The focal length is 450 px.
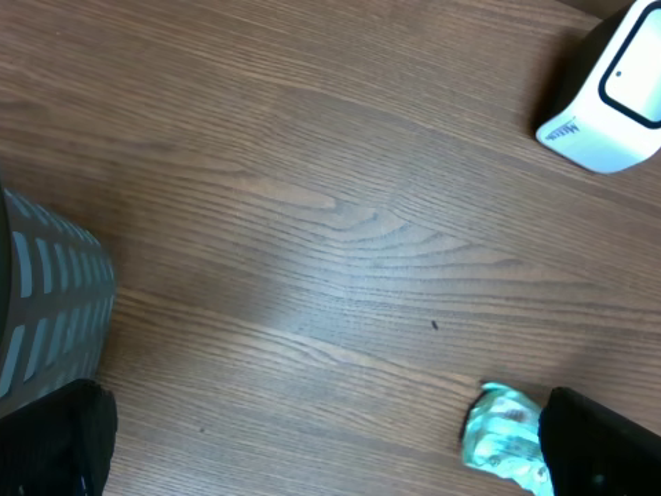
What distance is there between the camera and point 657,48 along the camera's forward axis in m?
0.361

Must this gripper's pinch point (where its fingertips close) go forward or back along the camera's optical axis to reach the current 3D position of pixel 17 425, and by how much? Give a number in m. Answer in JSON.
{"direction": "back", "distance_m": 0.025}

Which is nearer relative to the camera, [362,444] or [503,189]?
[362,444]

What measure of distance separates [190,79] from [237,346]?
0.232 meters

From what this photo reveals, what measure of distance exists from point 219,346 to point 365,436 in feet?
0.495

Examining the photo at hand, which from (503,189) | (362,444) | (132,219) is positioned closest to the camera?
(132,219)

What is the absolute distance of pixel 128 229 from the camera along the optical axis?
367 mm

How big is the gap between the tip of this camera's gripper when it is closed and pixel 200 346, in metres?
0.302

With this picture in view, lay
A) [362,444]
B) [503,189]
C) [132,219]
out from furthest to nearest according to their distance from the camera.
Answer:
[503,189] > [362,444] > [132,219]

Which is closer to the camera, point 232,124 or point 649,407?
point 232,124

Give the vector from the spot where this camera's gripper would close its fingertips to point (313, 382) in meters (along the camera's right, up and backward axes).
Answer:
(-0.013, -0.083, -0.293)

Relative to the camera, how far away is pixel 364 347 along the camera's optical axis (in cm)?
39.7

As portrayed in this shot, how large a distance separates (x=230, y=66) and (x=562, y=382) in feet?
1.388

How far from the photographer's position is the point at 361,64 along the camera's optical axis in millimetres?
405

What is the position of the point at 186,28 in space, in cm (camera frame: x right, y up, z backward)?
(-12.4, 18.9, -38.1)

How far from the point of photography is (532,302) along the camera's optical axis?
0.426 meters

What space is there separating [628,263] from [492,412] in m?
0.206

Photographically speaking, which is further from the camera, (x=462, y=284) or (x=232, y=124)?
(x=462, y=284)

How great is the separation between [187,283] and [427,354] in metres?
0.221

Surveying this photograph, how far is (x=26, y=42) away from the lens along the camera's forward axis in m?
0.359

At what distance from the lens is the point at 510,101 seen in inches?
16.90

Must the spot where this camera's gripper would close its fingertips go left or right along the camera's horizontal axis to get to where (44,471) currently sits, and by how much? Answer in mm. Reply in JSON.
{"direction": "left", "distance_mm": 47}

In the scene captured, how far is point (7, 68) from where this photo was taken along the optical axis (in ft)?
1.167

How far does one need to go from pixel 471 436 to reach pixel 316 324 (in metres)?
0.173

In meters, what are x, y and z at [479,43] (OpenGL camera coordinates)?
(0.142, 0.195, -0.426)

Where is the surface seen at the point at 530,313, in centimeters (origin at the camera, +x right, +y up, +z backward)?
(19.0, -6.2, -42.6)

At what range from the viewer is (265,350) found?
15.04 inches
